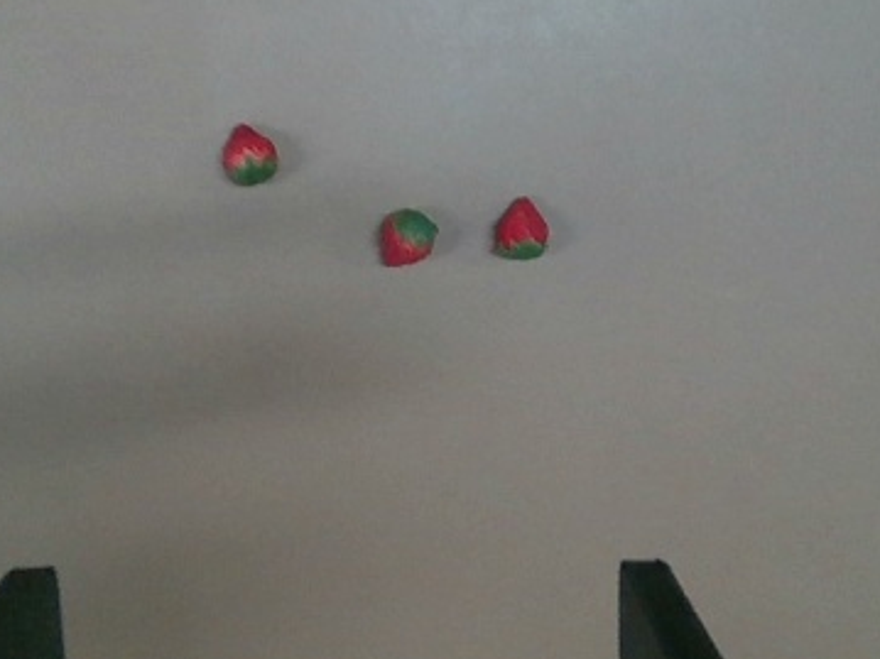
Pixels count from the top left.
Prompt: Please report the distance between the fingertips and the red strawberry at pixel (523,236).
Response: 40.8 cm

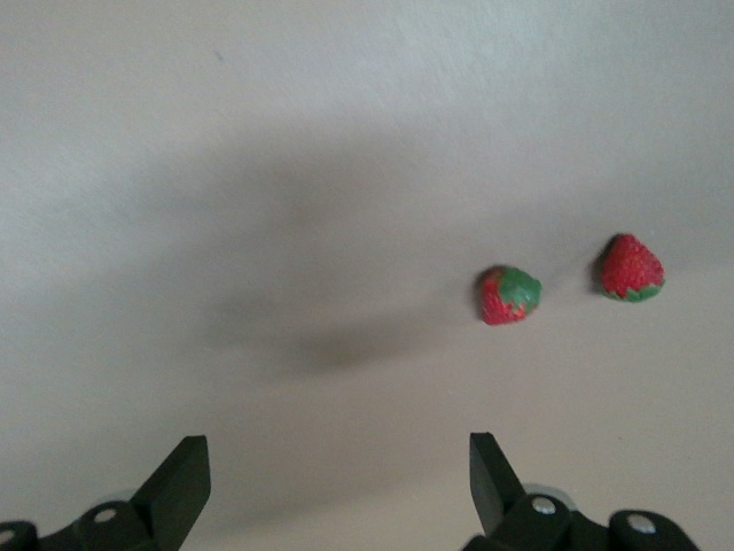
Prompt: Please report the distance between the fingertips and the red strawberry at pixel (633,274).
Response: 18.1 cm

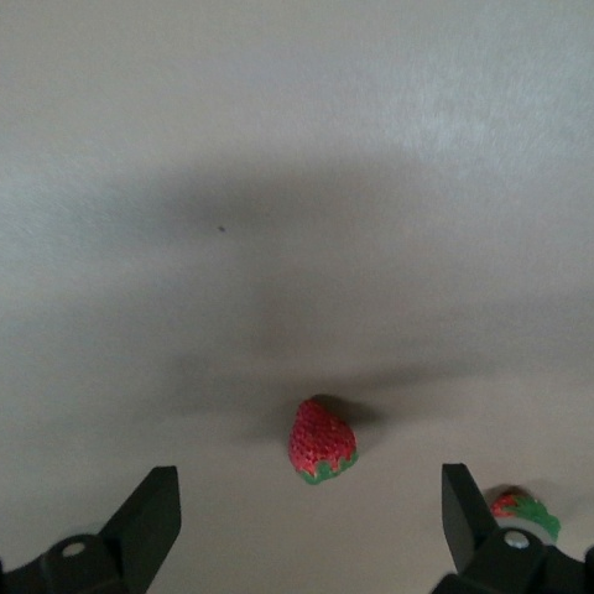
Prompt: Please report the distance between the fingertips and the red strawberry at pixel (322,444).
Response: 5.1 cm

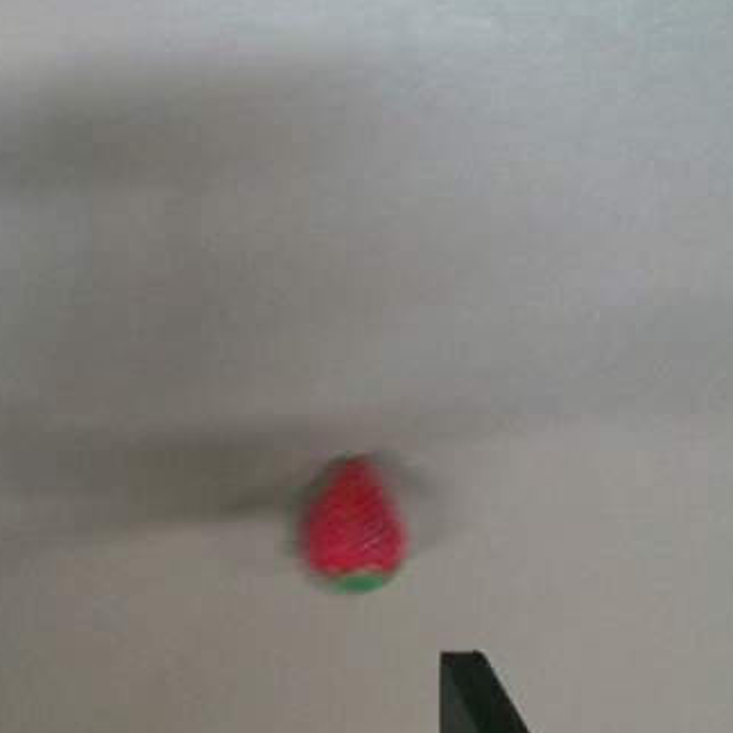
Prompt: Please report the distance between the fingertips and the red strawberry.
Response: 9.2 cm

